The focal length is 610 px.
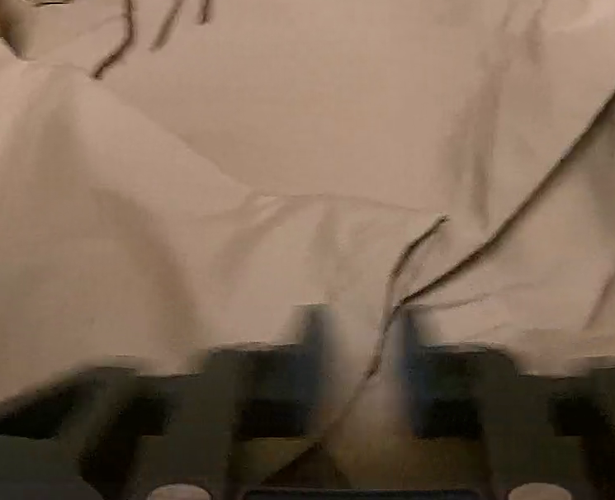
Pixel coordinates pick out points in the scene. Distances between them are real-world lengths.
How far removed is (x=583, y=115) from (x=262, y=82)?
0.15 meters

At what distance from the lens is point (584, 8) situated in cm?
15.9

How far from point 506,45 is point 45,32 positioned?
0.33 metres

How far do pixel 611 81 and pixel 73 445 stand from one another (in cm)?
14.9

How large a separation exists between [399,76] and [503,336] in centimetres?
12.6

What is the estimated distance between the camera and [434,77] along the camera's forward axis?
224 mm

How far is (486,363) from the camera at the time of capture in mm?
93

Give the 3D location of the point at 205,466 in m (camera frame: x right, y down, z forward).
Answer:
(-0.012, 0.024, 0.066)

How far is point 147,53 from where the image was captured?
312mm

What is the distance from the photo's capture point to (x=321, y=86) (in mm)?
249

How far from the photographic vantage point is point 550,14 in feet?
0.55

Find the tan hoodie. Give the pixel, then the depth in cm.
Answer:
(353, 35), 26.0 cm

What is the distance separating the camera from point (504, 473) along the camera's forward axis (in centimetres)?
6.2

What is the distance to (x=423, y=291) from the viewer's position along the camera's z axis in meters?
0.17

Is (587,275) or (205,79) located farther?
(205,79)

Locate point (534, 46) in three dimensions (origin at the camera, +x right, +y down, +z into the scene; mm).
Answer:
(67, -59, 166)

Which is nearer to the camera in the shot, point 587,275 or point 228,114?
point 587,275

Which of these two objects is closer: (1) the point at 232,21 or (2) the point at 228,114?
(2) the point at 228,114
